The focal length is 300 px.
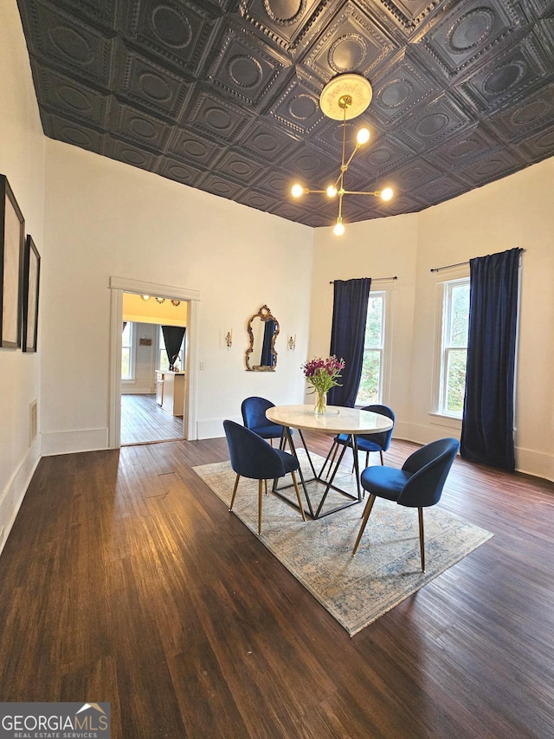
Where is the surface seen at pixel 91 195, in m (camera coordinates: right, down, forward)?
(-2.32, -2.17, 3.76)

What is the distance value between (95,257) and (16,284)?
199 centimetres

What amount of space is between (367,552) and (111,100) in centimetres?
450

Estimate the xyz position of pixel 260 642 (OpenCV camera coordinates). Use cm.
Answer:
(-7, 127, 140)

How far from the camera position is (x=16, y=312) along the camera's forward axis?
2109 mm

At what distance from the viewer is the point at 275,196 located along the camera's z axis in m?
4.59

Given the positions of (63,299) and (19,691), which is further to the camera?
(63,299)

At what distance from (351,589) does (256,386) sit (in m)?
3.76

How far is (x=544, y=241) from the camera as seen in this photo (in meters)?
3.59

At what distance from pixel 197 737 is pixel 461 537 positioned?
2.10 metres

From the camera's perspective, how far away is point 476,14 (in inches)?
81.5

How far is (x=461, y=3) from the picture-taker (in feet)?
6.59

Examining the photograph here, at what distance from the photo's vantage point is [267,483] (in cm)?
321

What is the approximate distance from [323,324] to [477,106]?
3.47m

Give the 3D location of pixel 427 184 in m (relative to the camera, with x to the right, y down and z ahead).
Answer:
(2.05, -2.52, 4.11)

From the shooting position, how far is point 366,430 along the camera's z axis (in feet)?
7.36

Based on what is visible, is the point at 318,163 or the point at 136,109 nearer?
the point at 136,109

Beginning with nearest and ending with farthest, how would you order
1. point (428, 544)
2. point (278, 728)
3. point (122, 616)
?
point (278, 728)
point (122, 616)
point (428, 544)

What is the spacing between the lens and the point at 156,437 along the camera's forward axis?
470 centimetres

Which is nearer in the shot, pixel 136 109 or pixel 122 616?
pixel 122 616

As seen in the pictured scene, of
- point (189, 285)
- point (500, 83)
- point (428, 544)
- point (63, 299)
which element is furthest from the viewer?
point (189, 285)

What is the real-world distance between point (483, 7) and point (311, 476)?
397 centimetres

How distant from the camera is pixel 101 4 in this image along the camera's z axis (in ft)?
6.80
